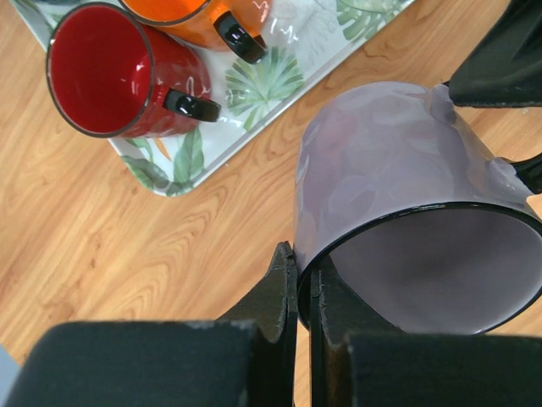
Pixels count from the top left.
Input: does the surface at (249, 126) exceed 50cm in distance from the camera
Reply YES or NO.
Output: NO
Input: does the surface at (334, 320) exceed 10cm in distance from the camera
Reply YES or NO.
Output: NO
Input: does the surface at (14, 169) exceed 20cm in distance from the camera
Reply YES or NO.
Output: YES
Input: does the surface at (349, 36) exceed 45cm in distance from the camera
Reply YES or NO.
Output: NO
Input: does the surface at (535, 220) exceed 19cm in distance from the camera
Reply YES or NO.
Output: NO
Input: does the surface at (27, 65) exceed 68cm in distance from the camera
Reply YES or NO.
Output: NO
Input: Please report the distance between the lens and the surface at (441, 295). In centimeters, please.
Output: I'd say 15.4cm.
